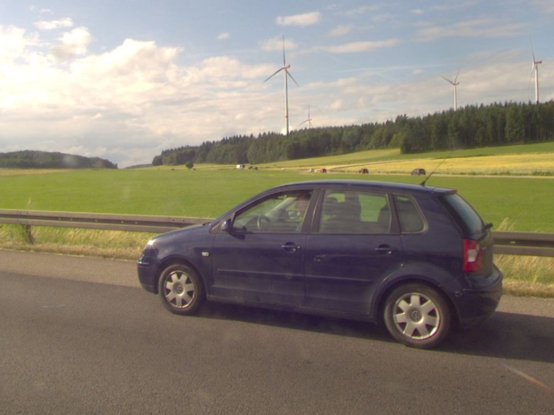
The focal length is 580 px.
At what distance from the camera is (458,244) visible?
512 cm

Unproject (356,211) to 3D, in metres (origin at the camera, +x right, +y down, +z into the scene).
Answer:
(0.83, 0.04, 6.41)

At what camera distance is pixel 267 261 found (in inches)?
227

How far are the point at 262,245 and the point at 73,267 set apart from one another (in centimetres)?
471

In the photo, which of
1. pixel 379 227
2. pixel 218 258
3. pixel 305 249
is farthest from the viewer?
pixel 379 227

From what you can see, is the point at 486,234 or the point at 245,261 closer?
the point at 486,234

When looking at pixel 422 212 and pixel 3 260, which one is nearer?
pixel 422 212

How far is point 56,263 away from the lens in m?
9.51

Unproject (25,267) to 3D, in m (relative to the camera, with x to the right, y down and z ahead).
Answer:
(-4.10, 0.96, 9.03)

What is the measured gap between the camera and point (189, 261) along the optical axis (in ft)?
21.1

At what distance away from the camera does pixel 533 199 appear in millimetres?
54300

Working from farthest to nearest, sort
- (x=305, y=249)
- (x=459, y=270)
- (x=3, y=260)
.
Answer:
(x=3, y=260), (x=305, y=249), (x=459, y=270)

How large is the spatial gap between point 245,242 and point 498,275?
231 cm

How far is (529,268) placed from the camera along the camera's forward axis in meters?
12.4

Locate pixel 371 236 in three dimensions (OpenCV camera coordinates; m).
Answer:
(0.97, 0.29, 6.32)

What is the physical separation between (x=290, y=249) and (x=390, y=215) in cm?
121

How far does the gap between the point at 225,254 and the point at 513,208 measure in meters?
41.7

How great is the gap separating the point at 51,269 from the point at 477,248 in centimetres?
645

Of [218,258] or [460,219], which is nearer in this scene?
[460,219]

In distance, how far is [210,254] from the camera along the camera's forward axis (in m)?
5.92

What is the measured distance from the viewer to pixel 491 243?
5320 millimetres

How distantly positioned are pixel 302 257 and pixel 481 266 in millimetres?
1542

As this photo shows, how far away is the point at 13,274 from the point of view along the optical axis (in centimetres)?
840
